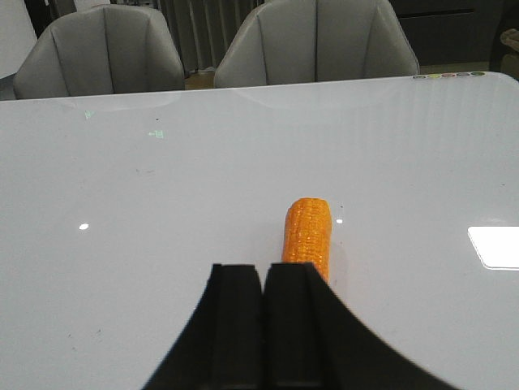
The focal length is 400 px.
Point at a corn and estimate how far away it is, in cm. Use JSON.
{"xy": [309, 231], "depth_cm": 34.1}
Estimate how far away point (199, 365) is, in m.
0.077
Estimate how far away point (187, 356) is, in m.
0.080
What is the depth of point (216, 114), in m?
0.745
